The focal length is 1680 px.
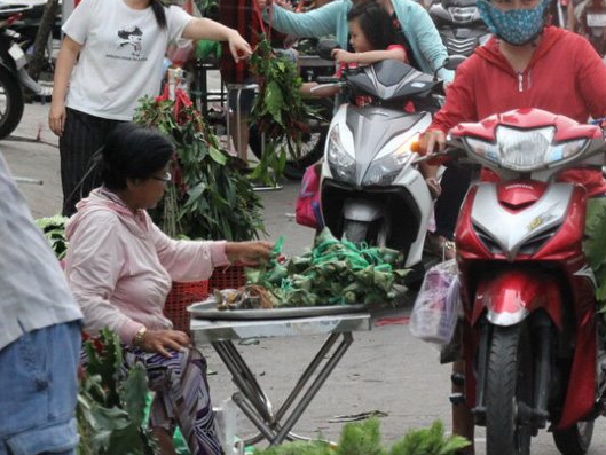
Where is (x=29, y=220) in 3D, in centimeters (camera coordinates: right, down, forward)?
(-55, -1, 336)

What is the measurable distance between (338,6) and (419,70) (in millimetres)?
824

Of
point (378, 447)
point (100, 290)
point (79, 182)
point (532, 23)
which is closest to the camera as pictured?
point (378, 447)

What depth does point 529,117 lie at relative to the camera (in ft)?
19.3

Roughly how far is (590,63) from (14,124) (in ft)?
30.5

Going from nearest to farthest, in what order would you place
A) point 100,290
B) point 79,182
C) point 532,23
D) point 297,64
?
point 100,290, point 532,23, point 79,182, point 297,64

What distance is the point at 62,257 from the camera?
684 centimetres

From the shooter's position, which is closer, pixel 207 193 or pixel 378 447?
pixel 378 447

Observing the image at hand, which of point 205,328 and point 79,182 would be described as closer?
point 205,328

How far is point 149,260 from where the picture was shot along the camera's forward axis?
548 centimetres

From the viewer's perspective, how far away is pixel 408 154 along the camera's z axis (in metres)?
8.98

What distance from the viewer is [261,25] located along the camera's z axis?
1249cm

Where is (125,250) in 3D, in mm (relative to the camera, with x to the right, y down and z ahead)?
(-569, 74, 5367)

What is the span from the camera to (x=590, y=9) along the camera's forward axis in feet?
74.8

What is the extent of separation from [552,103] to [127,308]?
1.91 metres

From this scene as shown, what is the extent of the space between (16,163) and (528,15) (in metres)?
8.27

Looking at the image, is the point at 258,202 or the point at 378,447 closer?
the point at 378,447

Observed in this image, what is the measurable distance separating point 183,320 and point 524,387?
1.57 meters

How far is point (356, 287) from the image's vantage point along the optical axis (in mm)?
5846

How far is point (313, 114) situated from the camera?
455 inches

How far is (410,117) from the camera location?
920 cm

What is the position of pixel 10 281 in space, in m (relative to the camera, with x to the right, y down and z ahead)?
(-0.57, 0.11, 3.27)

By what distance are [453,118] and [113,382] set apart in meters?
2.24
